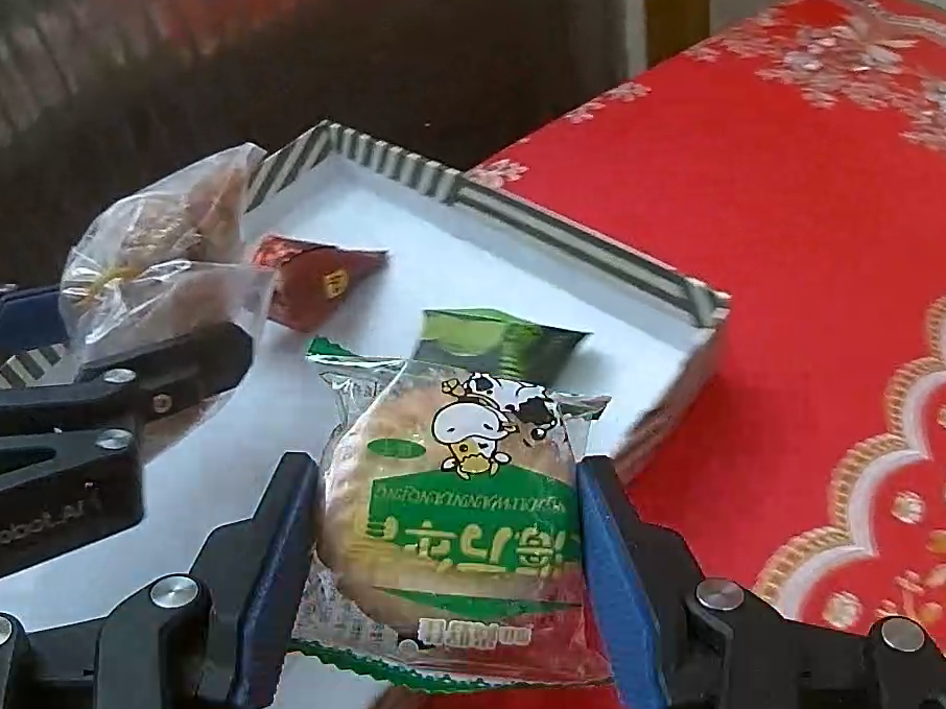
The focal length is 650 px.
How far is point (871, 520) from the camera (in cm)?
16.8
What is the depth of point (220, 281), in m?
0.167
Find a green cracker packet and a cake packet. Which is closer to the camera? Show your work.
Green cracker packet: pixel (482, 340), depth ≈ 20.7 cm
Cake packet: pixel (448, 567), depth ≈ 9.9 cm
Comparison: 9.9 < 20.7
Answer: cake packet
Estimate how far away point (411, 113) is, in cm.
53.2
